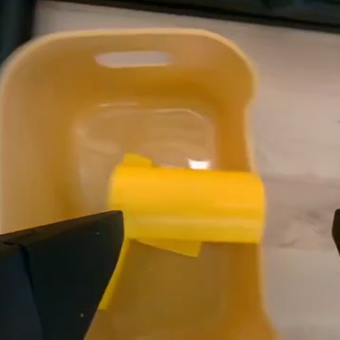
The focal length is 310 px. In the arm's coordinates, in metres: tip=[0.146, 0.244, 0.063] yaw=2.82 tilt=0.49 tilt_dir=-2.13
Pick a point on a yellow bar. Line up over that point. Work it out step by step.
Yellow bar: pixel (185, 206)
Going straight down, the gripper lands at: (215, 222)
Error right in the picture ≈ -0.013 m
Error up in the picture ≈ 0.007 m
Picture right, in the arm's axes = (cos(yaw), sin(yaw)) = (cos(2.82), sin(2.82)) = (-0.949, 0.316)
Picture up, in the arm's axes = (-sin(yaw), cos(yaw)) = (-0.316, -0.949)
Move = error right × picture right + error up × picture up = -0.013 × (-0.949, 0.316) + 0.007 × (-0.316, -0.949) = (0.010, -0.011) m
Target = tip + move = (0.146, 0.244) + (0.010, -0.011) = (0.156, 0.233) m
Length of the move = √(0.010² + (-0.011)²) = 0.015 m
Lined up before the move (within 0.02 m)? 0.015 < 0.02, so yes
